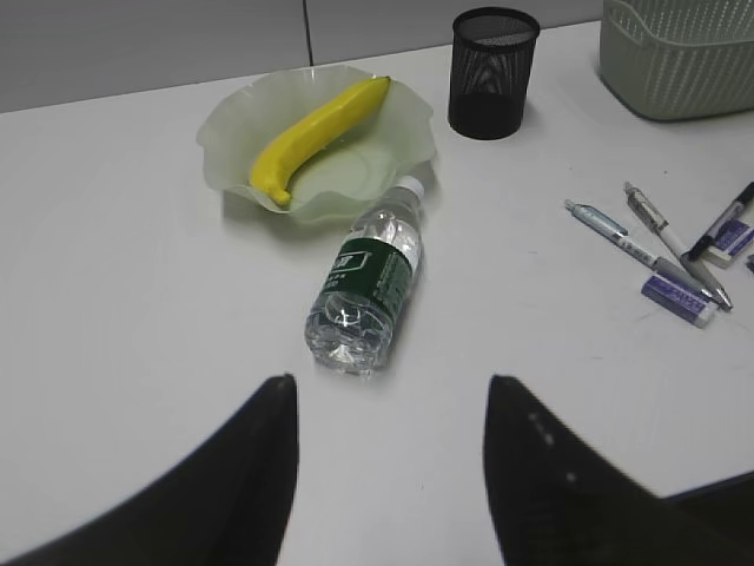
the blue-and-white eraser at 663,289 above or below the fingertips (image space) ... above
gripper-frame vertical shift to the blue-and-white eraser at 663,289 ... down 0.101 m
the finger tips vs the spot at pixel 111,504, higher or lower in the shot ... higher
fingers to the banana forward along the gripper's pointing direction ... 0.411 m
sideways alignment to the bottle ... left 0.017 m
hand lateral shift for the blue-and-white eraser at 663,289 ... right 0.211 m
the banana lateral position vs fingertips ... left 0.100 m
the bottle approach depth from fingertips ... 0.247 m
